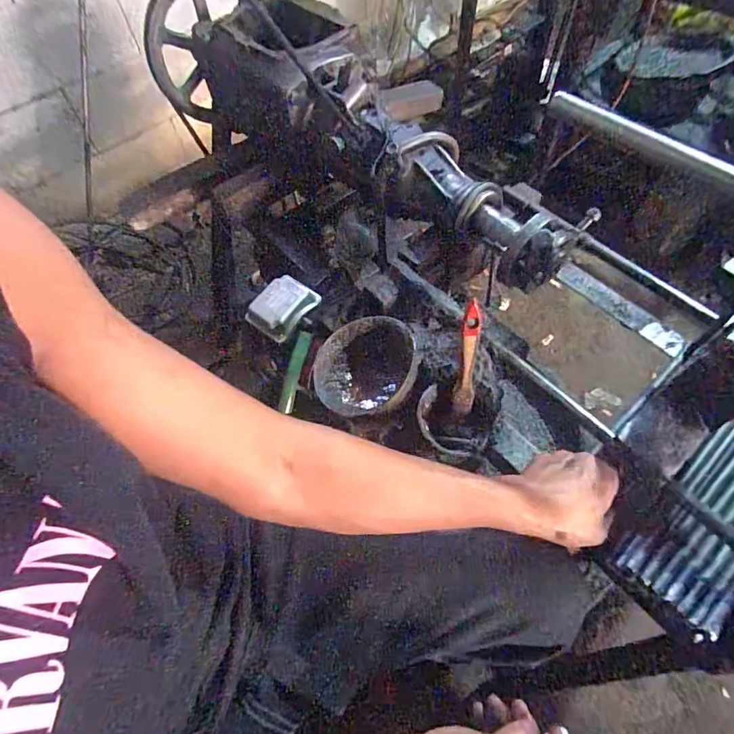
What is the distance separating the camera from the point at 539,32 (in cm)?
164.4

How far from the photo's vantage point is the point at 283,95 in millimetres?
643

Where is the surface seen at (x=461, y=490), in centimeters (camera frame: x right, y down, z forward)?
(8.1, 10.5, 38.7)

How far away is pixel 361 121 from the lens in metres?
0.60

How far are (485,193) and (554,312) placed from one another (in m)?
0.99

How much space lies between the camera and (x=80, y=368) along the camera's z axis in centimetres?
22.3

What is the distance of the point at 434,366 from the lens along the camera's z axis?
0.52m

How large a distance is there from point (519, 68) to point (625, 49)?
44.9cm

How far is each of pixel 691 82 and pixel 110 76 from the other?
1705 millimetres

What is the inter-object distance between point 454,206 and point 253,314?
0.30 meters

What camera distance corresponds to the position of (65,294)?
223 millimetres

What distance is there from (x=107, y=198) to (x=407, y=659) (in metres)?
1.59

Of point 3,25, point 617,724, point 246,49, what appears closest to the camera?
point 246,49

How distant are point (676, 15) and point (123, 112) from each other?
1.60 meters

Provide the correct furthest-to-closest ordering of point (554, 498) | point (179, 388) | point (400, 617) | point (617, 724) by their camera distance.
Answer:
1. point (617, 724)
2. point (400, 617)
3. point (554, 498)
4. point (179, 388)

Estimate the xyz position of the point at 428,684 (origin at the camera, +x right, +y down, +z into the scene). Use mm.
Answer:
(60, 311, 445)

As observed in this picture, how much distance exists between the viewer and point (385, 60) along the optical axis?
6.720 ft

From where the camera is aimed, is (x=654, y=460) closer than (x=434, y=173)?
Yes

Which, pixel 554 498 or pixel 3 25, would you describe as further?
pixel 3 25

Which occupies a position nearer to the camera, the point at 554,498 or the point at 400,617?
the point at 554,498

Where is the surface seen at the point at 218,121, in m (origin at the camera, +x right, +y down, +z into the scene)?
(-0.279, -0.461, 0.851)

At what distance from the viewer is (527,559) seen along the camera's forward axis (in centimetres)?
47.9

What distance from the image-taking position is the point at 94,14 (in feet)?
4.48
